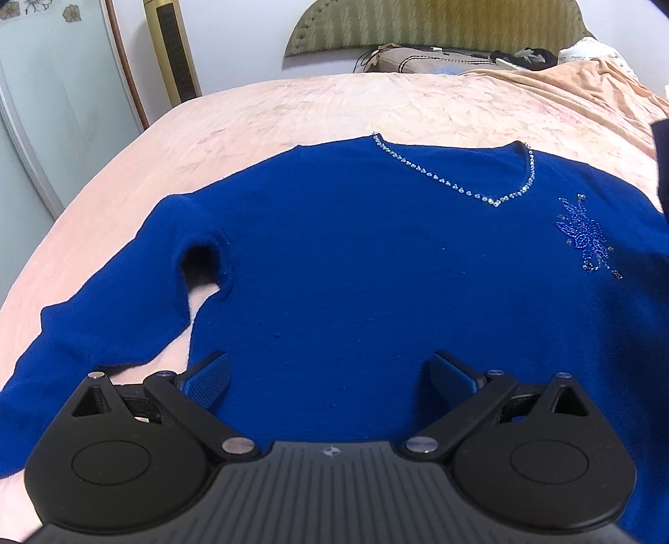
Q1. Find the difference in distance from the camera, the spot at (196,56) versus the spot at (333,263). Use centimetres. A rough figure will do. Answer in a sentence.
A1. The range offset of the spot at (196,56) beyond the spot at (333,263) is 85 cm.

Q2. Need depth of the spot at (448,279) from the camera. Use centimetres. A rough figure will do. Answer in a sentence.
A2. The picture puts the spot at (448,279) at a depth of 19 cm.

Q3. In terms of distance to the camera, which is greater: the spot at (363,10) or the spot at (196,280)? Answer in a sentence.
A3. Of the two, the spot at (363,10) and the spot at (196,280), the farther is the spot at (363,10).

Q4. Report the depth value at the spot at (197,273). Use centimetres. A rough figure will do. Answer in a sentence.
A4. In camera coordinates, the spot at (197,273) has a depth of 21 cm.

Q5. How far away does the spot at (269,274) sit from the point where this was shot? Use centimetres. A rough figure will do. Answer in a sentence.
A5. The spot at (269,274) has a depth from the camera of 20 cm.

